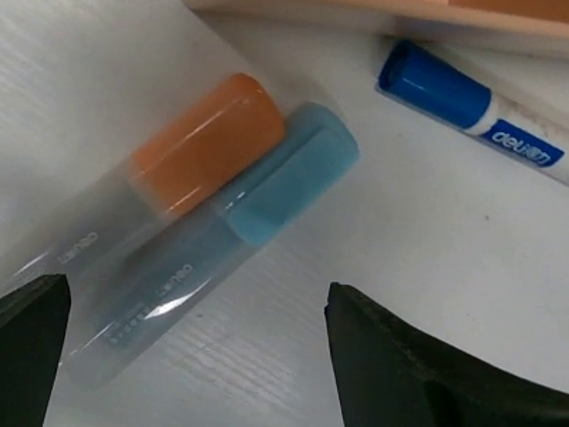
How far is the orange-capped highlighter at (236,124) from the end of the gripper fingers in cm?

4.8 centimetres

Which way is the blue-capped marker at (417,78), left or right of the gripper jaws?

right

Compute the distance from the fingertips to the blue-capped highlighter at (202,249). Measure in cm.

2.4 centimetres

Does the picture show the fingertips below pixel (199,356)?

no

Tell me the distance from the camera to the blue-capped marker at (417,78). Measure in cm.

16.2 centimetres

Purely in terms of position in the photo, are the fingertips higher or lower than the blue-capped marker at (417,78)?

lower

